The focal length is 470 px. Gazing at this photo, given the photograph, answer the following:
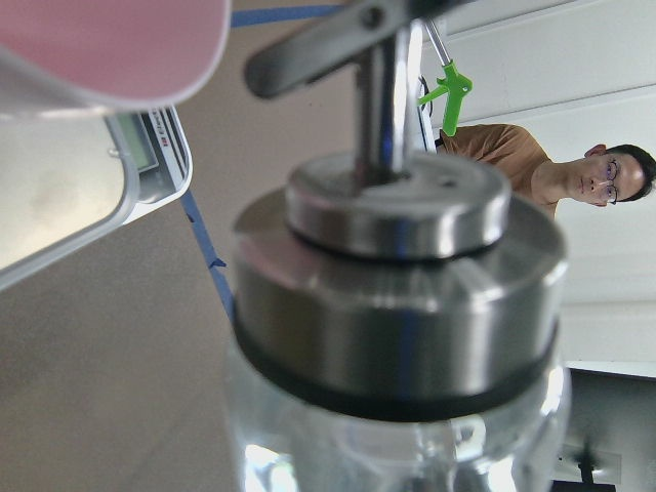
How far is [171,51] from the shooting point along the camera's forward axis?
0.329ft

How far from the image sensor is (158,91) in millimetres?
86

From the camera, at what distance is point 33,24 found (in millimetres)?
116

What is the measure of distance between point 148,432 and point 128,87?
0.186 m

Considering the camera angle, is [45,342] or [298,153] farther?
[298,153]

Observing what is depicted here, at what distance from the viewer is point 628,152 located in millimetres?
1488

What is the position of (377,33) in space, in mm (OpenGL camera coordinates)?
(17, 76, -170)

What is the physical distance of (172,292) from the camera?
0.246m

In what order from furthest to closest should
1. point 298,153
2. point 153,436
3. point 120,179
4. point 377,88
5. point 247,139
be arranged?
point 298,153, point 247,139, point 153,436, point 377,88, point 120,179

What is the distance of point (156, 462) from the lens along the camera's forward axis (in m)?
0.226

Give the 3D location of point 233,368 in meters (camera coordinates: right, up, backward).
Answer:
(-0.058, -0.075, -0.286)

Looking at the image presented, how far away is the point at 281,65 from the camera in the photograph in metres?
0.176

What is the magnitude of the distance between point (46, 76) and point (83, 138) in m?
0.114

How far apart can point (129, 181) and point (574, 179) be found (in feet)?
5.256

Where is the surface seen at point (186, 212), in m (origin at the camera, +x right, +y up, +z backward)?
(-0.079, 0.017, -0.260)

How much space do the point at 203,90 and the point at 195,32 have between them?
0.193m

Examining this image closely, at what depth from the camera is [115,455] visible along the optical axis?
20.7 cm

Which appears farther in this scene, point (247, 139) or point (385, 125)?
point (247, 139)

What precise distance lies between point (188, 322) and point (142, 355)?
0.034 meters

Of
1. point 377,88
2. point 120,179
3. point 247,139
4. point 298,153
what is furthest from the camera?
point 298,153

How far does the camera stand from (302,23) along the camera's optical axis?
0.411 m

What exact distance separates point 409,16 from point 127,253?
0.159 meters
